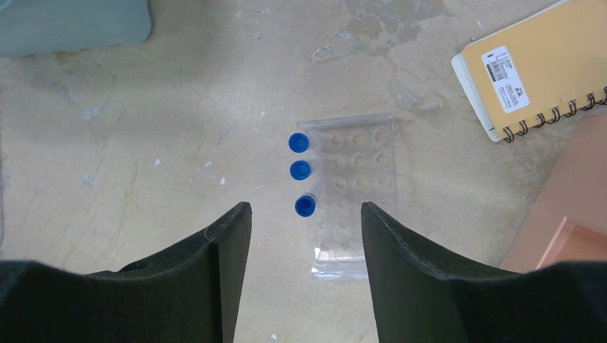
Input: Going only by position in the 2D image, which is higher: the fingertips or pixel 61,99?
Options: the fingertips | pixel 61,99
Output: pixel 61,99
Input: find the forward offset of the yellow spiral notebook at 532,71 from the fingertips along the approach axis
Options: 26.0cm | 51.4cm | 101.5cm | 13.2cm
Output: 13.2cm
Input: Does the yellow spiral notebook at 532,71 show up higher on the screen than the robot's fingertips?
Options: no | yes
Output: yes
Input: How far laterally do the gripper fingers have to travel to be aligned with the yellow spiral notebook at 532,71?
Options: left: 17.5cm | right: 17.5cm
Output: right: 17.5cm
